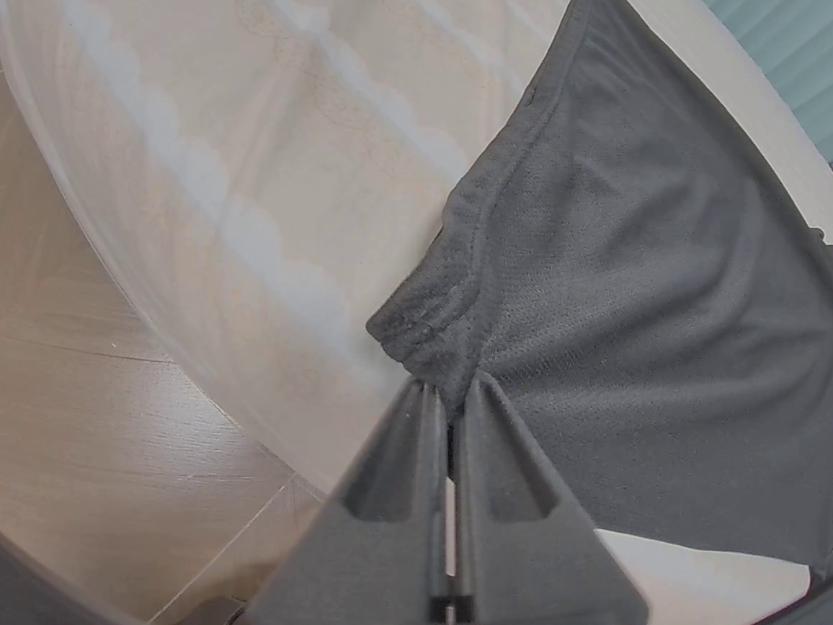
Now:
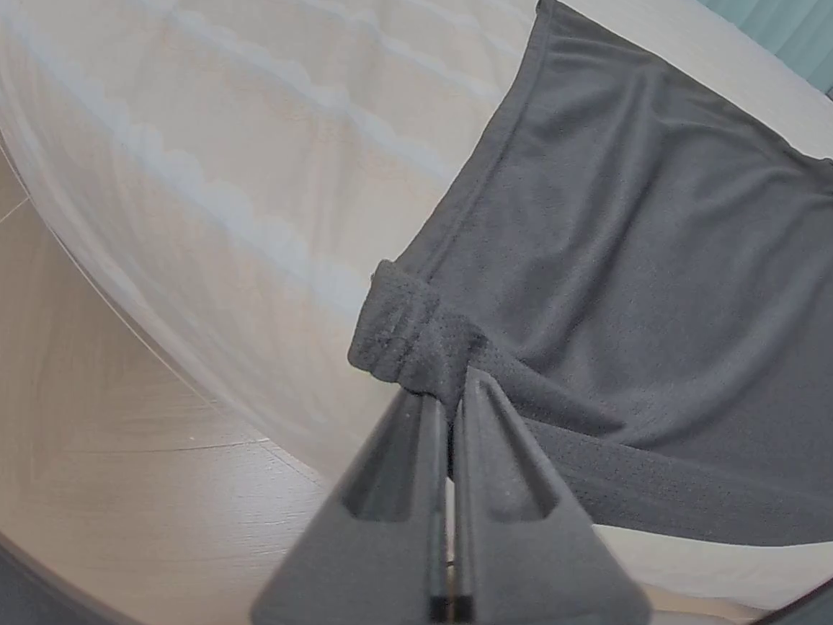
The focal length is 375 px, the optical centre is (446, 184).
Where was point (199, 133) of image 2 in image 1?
[149, 27]
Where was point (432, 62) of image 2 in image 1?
[438, 10]
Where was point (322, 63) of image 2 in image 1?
out of view
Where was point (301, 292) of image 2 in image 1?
[208, 233]
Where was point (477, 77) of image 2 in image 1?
[483, 40]
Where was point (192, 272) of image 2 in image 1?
[106, 181]
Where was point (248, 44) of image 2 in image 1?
out of view
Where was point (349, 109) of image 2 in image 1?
[325, 37]
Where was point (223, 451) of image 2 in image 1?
[142, 365]
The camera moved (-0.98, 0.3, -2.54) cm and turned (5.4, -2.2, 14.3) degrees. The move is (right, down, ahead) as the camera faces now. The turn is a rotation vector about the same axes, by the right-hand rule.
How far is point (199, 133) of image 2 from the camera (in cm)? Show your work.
Match in image 1: (149, 27)
Lens distortion: too large to triangulate
Depth ≈ 15.0 cm
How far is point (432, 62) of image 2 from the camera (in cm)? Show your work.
Match in image 1: (438, 10)
Lens distortion: too large to triangulate
Depth ≈ 23.5 cm
